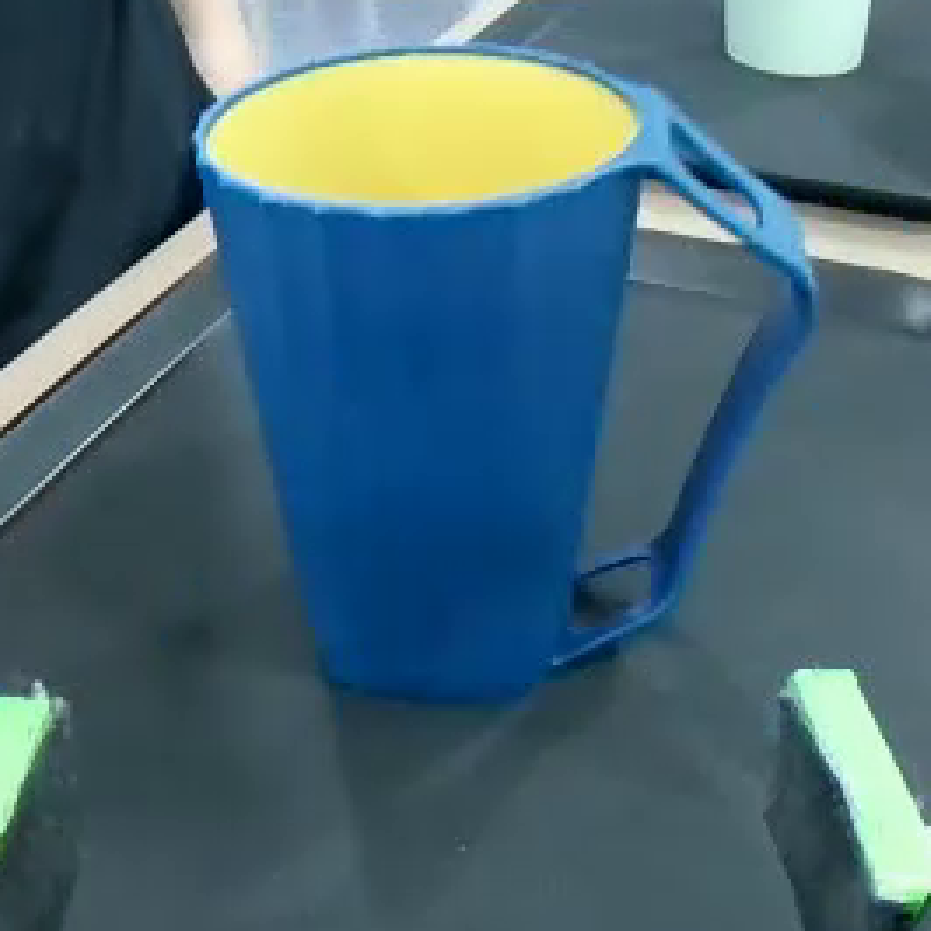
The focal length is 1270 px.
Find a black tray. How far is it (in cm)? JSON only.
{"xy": [929, 134], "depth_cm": 50.0}
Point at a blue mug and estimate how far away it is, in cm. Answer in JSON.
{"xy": [421, 208], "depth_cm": 18.7}
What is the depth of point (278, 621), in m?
0.279
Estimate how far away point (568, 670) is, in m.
0.262
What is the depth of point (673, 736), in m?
0.245
